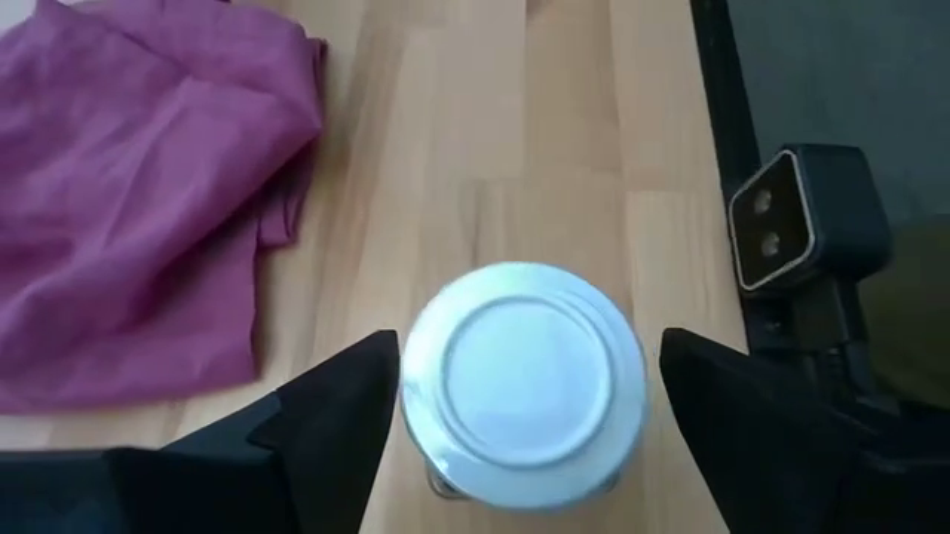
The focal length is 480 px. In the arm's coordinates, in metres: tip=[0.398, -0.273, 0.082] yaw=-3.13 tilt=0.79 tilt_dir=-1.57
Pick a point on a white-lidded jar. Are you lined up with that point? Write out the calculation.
White-lidded jar: pixel (526, 376)
Where the gripper would land, going straight down: (523, 355)
Error right in the image: about -0.002 m
Error up in the image: about -0.009 m
Image right, in the arm's axes = (cos(yaw), sin(yaw)) = (cos(-3.13), sin(-3.13)) = (-1.000, -0.012)
Image up, in the arm's axes = (-sin(yaw), cos(yaw)) = (0.012, -1.000)
Move = error right * image right + error up * image up = -0.002 * (-1.000, -0.012) + (-0.009) * (0.012, -1.000) = (0.002, 0.009) m
New position = tip + move = (0.398, -0.273) + (0.002, 0.009) = (0.400, -0.264) m
Distance to move = sqrt(0.002^2 + 0.009^2) = 0.009 m
Lined up (within 0.02 m)? 0.009 < 0.02, so yes
